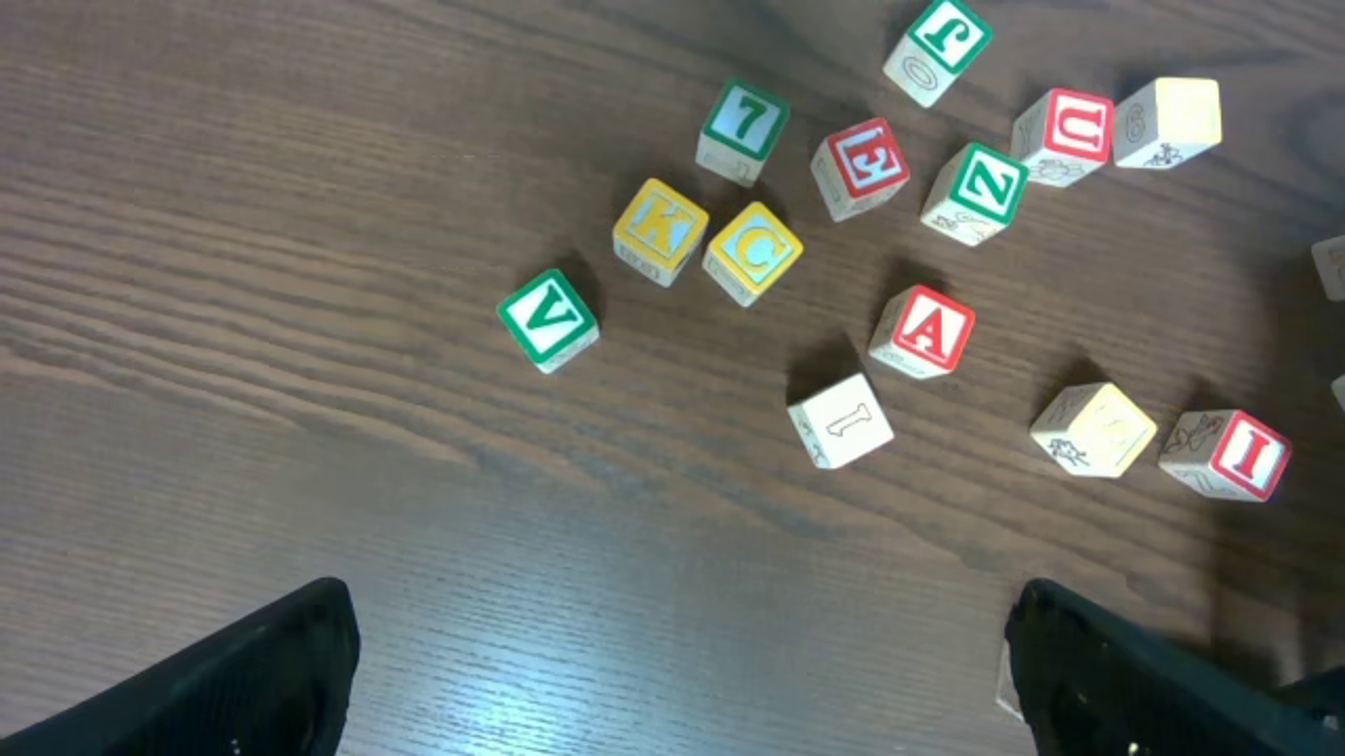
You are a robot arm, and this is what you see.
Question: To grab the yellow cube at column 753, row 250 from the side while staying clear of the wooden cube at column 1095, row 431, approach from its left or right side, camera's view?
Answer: left

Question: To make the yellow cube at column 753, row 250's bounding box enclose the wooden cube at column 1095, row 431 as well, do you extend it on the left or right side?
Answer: right

